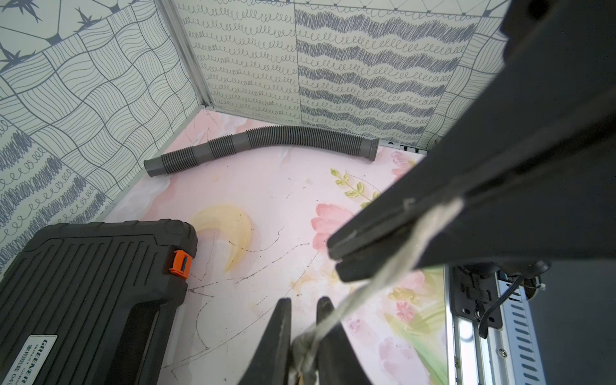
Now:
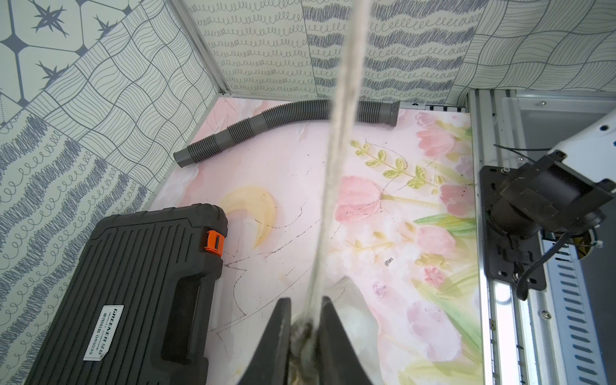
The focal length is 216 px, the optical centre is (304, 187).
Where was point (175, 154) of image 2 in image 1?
[146, 162]
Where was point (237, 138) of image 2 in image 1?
[217, 153]
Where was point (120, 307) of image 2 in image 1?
[52, 338]
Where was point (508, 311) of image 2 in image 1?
[470, 348]
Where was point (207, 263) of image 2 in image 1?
[170, 288]
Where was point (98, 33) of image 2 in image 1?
[78, 25]
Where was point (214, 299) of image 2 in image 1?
[172, 329]
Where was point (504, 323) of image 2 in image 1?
[467, 361]
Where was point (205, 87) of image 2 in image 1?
[187, 97]
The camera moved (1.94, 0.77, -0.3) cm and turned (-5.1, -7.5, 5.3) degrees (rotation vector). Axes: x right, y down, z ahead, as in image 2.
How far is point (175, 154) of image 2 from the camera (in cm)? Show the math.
In image 1: (146, 162)
Lens distortion: small
Corrected for the turn = (146, 162) rotated by (5.1, 7.5, -5.3) degrees = (182, 158)
Shift in x = 182 − 175 = 7 px, too small to triangulate
Depth by eye ≈ 54.5 cm
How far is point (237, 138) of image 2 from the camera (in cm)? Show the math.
In image 1: (217, 153)
Lens distortion: small
Corrected for the turn = (217, 153) rotated by (5.1, 7.5, -5.3) degrees = (244, 142)
Shift in x = 244 − 237 = 7 px, too small to triangulate
Depth by eye ≈ 56.7 cm
